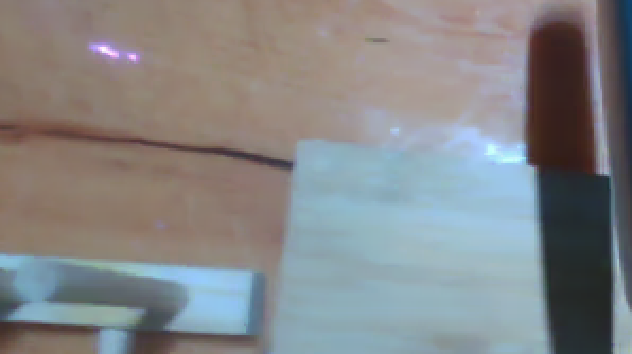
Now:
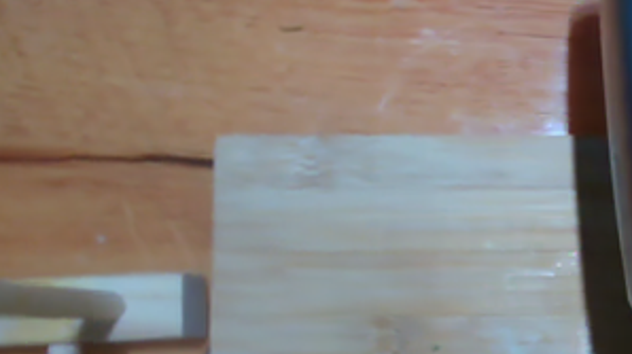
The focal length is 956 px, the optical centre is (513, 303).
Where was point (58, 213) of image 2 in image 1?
[117, 194]
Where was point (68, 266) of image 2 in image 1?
[122, 248]
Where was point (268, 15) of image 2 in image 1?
[350, 24]
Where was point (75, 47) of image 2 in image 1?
[151, 30]
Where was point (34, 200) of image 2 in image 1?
[94, 178]
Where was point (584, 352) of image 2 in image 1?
out of view
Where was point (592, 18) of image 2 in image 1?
out of view
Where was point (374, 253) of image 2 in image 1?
[440, 272]
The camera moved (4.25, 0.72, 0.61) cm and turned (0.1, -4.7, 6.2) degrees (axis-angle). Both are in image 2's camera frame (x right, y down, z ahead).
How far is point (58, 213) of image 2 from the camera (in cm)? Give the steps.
Match in image 1: (117, 194)
Lens distortion: small
Without the rotation = (117, 194) rotated by (-0.1, 4.7, -6.2) degrees = (197, 237)
Disparity in x = 197 - 58 = 139 px
Pixels from centre = 197 - 513 = -316 px
Depth = (focal length * move right - pixels from centre * move ahead) / disparity = (956 * 4.25 - (-316) * 0.61) / 139 = (4063 - (-192.76)) / 139 = 4255.76 / 139 = 30.6 cm
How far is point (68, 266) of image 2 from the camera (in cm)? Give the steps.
Match in image 1: (122, 248)
Lens distortion: small
Without the rotation = (122, 248) rotated by (-0.1, 4.7, -6.2) degrees = (207, 288)
Disparity in x = 207 - 68 = 139 px
Pixels from centre = 207 - 513 = -306 px
Depth = (focal length * move right - pixels from centre * move ahead) / disparity = (956 * 4.25 - (-306) * 0.61) / 139 = (4063 - (-186.66)) / 139 = 4249.66 / 139 = 30.6 cm
